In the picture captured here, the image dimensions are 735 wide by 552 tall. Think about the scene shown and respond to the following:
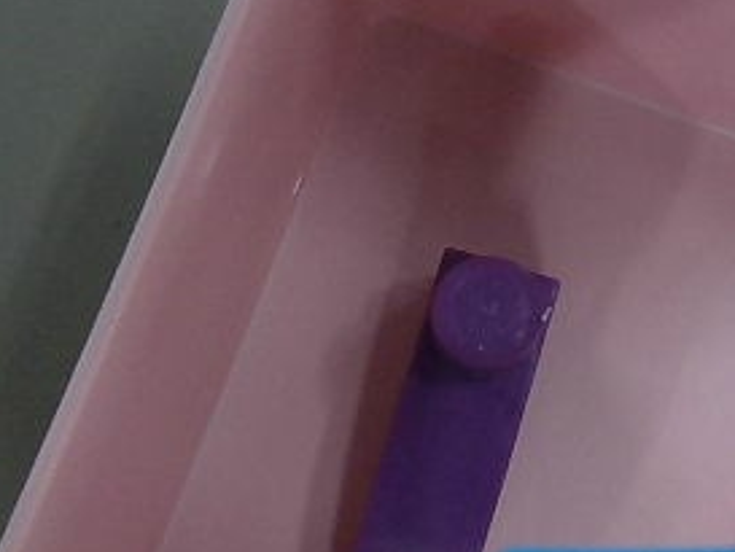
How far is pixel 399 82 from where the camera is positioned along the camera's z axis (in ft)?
1.192

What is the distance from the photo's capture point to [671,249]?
0.351 metres

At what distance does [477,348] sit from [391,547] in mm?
56

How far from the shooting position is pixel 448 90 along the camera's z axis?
0.362m

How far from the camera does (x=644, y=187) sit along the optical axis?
13.95 inches

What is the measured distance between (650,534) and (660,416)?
3.3cm

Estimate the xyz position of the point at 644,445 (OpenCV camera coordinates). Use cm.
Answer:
(7.7, 4.7, 34.1)

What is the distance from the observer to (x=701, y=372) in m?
0.344

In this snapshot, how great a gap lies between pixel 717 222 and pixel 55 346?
187 millimetres

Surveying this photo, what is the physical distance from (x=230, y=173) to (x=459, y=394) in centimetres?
7.6

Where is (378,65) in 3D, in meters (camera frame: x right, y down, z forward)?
(0.003, -0.060, 0.364)

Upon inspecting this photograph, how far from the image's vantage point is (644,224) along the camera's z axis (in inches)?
13.87

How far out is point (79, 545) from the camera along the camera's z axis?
0.279m

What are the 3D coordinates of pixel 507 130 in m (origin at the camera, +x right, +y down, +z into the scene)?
(0.040, -0.042, 0.359)

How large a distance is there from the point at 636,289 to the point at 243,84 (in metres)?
0.135

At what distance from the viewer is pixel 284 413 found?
1.138 ft

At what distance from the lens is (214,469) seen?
13.58 inches

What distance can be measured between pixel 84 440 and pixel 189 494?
0.090 metres
